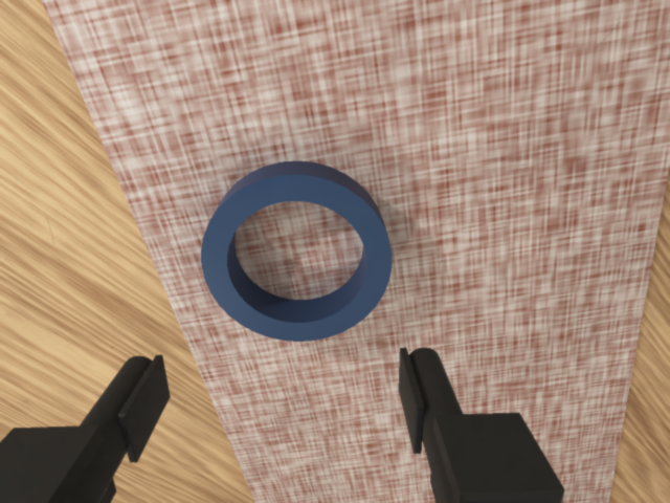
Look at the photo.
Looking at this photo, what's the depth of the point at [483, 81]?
Roughly 22.2 cm.
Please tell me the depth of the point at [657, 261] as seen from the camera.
Roughly 27.7 cm.
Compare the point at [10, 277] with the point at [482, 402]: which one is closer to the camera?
The point at [10, 277].
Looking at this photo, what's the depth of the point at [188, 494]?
Roughly 37.1 cm.
